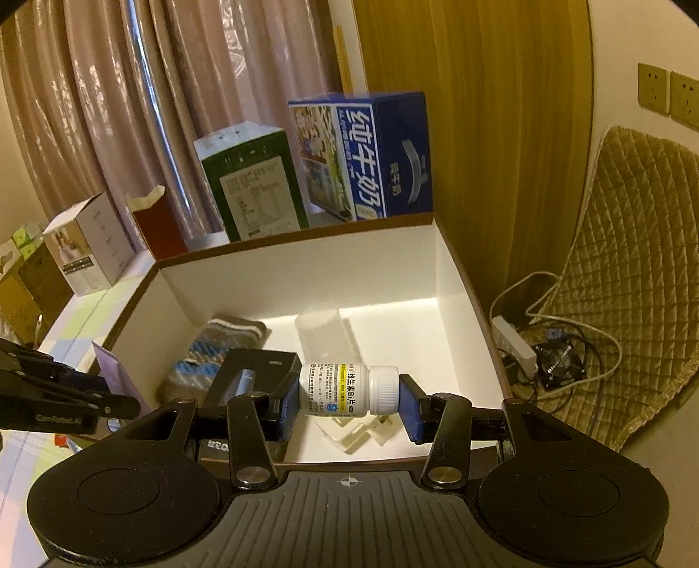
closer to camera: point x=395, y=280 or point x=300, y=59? Pretty sure it's point x=395, y=280.
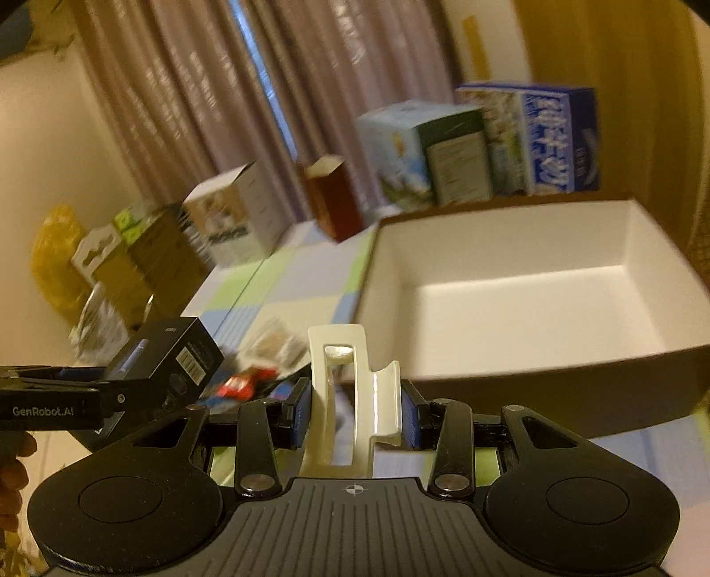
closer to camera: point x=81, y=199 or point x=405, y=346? Pretty sure it's point x=405, y=346.
